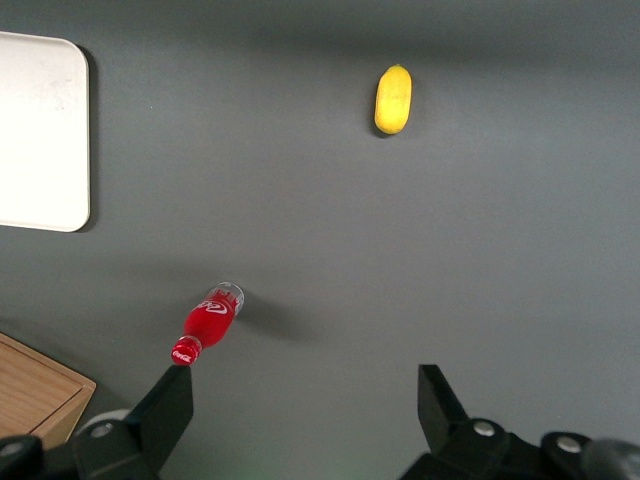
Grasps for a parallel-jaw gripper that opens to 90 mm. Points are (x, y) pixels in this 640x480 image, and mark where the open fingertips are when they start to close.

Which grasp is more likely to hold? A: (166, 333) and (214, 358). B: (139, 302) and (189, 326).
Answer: A

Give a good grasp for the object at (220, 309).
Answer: [[164, 330], [217, 359]]

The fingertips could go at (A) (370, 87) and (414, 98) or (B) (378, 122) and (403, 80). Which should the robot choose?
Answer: A

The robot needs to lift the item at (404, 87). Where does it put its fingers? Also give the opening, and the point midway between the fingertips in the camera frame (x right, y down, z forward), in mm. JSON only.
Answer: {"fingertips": [[367, 101], [413, 102]], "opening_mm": 65, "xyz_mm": [92, -192, 533]}

